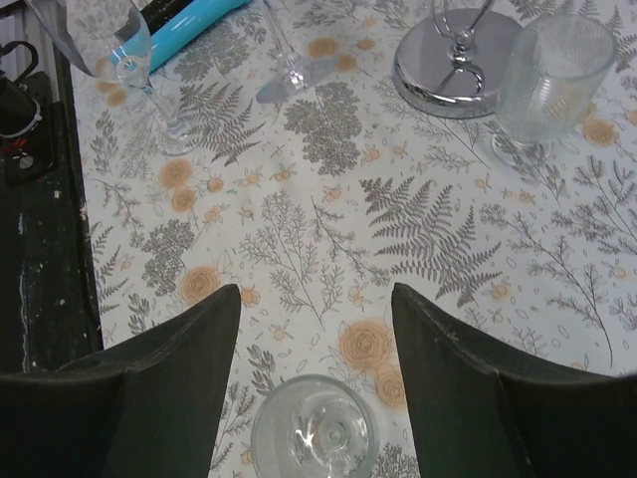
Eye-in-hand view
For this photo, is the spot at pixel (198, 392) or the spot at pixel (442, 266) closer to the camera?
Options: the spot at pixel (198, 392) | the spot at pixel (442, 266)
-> the spot at pixel (198, 392)
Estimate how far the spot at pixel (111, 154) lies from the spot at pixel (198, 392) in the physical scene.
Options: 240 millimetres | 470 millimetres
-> 470 millimetres
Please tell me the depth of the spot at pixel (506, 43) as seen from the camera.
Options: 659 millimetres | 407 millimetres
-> 407 millimetres
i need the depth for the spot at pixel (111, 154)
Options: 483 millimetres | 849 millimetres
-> 483 millimetres
